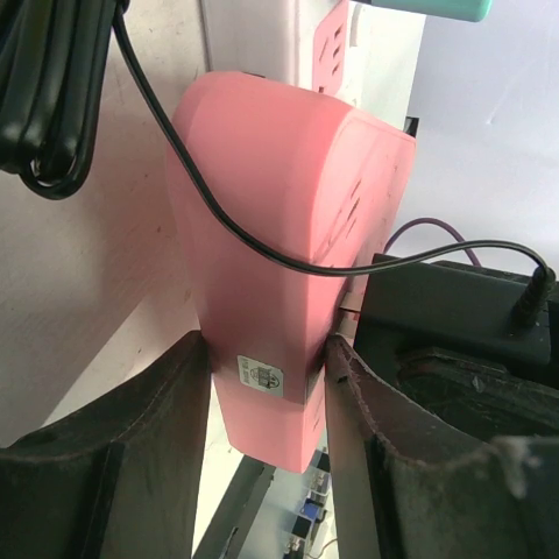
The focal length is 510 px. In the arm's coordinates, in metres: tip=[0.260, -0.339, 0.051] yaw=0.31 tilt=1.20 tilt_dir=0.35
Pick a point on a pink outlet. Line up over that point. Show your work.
Pink outlet: at (332, 29)
Going straight down, the gripper lands at: (143, 302)
Gap right in the image ≈ 0.081 m
Gap up in the image ≈ 0.058 m
Image right, in the arm's axes = (cos(yaw), sin(yaw)) = (cos(0.31), sin(0.31)) = (0.952, 0.305)
Image up, in the arm's axes = (-sin(yaw), cos(yaw)) = (-0.305, 0.952)
Move = gap right · image right + gap up · image up = 0.081 · (0.952, 0.305) + 0.058 · (-0.305, 0.952) = (0.059, 0.080) m
New position = tip + move = (0.260, -0.339) + (0.059, 0.080) = (0.319, -0.259) m
Length of the move = √(0.059² + 0.080²) = 0.099 m
Lined up before the move (within 0.02 m)? 0.099 ≥ 0.02, so no
